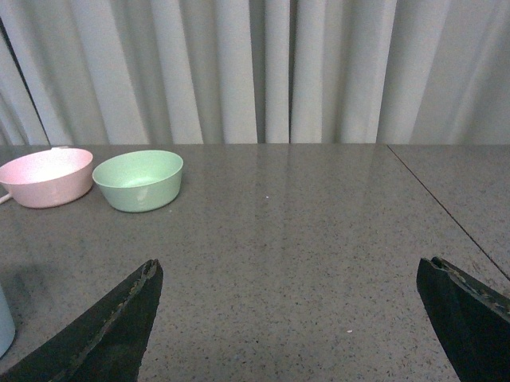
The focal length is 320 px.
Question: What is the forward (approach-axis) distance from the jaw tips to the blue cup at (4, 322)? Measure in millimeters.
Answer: 89 mm.

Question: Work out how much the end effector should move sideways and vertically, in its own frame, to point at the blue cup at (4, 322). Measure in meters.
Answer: Left 0.207 m, down 0.143 m.

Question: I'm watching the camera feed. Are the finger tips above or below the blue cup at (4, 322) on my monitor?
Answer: Above.

